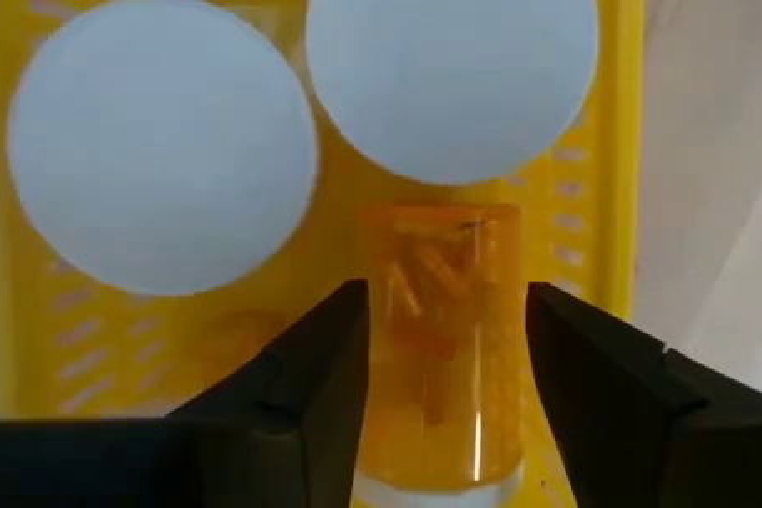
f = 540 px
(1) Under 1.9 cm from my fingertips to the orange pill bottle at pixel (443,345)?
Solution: yes
